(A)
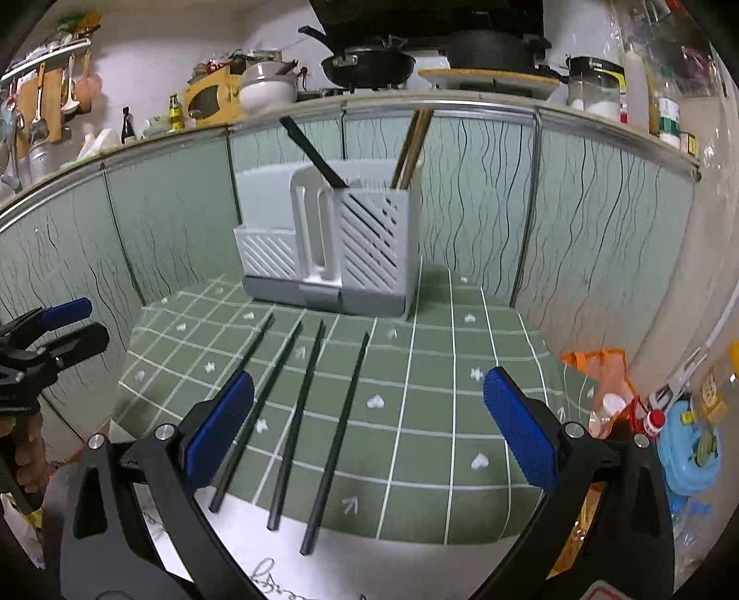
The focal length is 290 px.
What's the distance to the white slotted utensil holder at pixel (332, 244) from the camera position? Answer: 32.7 centimetres
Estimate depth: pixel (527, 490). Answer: 15.9 centimetres
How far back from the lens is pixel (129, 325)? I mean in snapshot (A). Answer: 60.5 centimetres
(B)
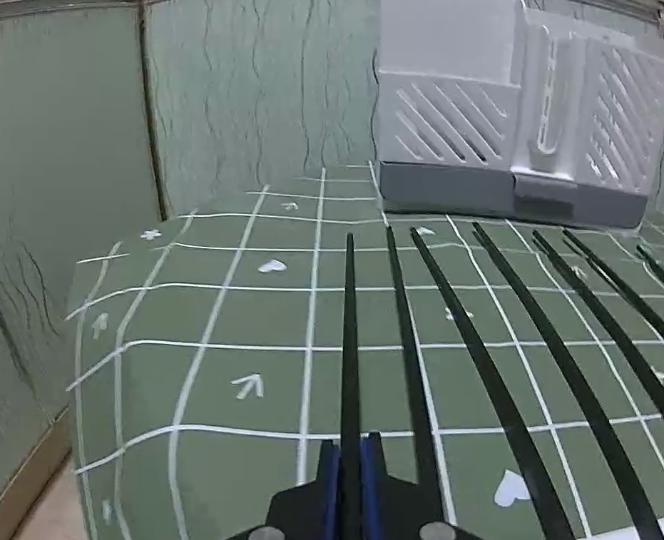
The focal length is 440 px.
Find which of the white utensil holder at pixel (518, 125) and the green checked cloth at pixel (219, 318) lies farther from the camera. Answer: the white utensil holder
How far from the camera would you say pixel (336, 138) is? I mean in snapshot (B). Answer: 72.9 centimetres
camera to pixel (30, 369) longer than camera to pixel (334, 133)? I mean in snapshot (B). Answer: no
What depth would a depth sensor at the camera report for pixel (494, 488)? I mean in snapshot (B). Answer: 12.6 centimetres
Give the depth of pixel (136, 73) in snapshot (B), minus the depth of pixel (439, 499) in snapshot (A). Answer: 55.8 centimetres
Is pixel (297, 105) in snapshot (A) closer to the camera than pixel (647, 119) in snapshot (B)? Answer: no
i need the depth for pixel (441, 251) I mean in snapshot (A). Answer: 66.4 centimetres
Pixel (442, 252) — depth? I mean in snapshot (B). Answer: 27.3 centimetres
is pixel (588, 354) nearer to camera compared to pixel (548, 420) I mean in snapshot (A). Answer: no
